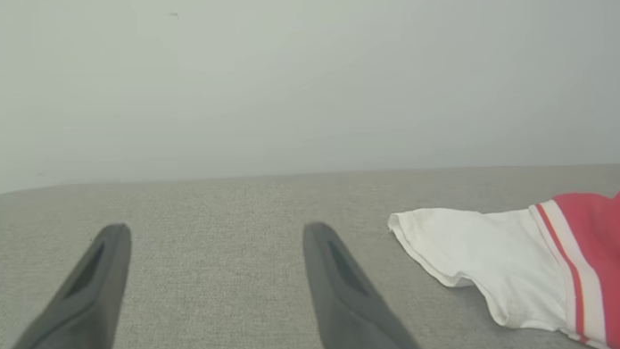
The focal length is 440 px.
- Let me know the depth of point [379, 102]. Roughly is fine.
- Around 0.67 meters.
- What's the as-the-crow-flies distance from point [555, 54] to point [379, 102]? Roughly is fine.
- Roughly 0.24 meters.
- Estimate, in the real 3D scene, the distance from point [525, 203] to point [58, 171]. Roughly is fine.
- Straight line: 0.66 meters.
- Compute the depth of point [58, 171] in camera coordinates. Roughly is fine.
- It's 0.67 meters away.
